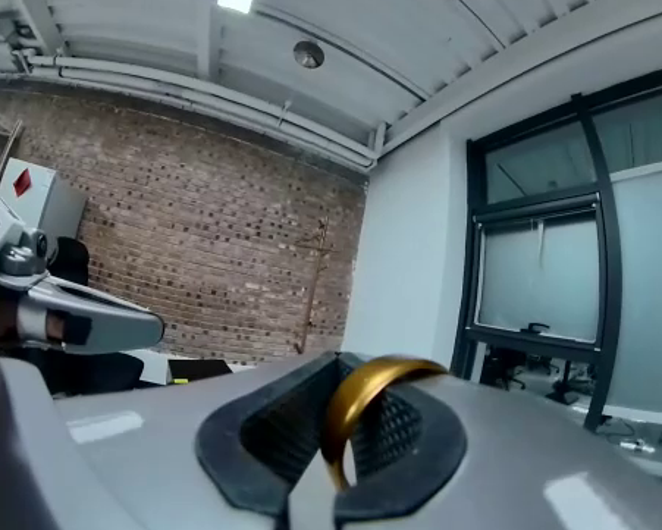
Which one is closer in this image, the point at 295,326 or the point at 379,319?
the point at 379,319

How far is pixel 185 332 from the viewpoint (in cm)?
163.8

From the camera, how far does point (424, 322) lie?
135.6 centimetres

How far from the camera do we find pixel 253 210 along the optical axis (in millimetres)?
1863

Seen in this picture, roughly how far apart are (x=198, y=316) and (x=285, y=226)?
1.075 meters

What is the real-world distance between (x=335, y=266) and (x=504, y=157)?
1772 mm

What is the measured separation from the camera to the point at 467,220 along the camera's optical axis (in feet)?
4.656

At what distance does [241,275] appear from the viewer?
1832mm

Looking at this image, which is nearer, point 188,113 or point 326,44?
point 326,44

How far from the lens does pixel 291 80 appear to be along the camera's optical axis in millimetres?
1533

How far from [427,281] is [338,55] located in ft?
5.774

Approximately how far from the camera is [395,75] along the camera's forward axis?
1.308 metres

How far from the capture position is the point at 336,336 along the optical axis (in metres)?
2.216

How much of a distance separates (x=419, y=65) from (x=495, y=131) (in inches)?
30.05

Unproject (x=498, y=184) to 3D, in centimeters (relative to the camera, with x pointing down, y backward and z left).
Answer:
(-60.3, -137.7, -127.9)

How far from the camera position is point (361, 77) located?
4.598 ft

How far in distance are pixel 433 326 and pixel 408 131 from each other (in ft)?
5.272

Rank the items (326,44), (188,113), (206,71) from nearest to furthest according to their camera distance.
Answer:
1. (326,44)
2. (206,71)
3. (188,113)

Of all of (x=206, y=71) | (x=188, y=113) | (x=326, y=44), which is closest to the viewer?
(x=326, y=44)

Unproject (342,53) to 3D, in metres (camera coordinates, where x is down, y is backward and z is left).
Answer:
(-1.525, -1.211, -0.071)

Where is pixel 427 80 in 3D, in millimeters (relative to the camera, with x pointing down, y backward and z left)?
(-1395, -1272, -727)

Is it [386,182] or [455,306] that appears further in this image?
[386,182]

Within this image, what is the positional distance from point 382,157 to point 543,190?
1598 mm
